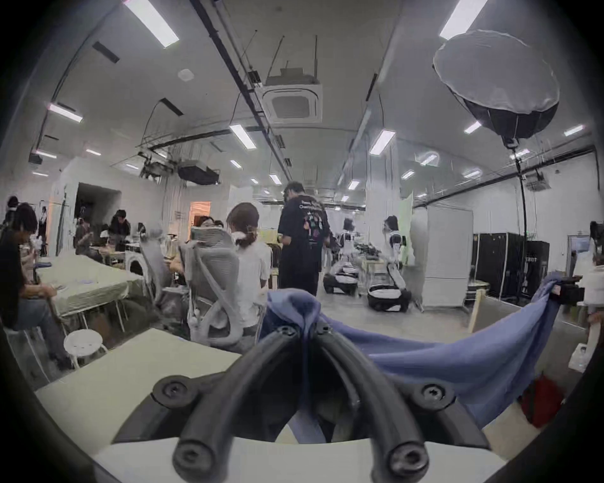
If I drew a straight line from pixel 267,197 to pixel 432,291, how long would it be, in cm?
The distance is about 638.9cm.
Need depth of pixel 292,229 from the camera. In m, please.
About 1.351m from the camera.
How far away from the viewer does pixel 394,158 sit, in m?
That's 5.279m.
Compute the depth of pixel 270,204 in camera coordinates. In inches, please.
Close to 284.5in.
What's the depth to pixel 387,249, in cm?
About 265.2cm.
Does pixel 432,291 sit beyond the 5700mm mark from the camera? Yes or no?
no
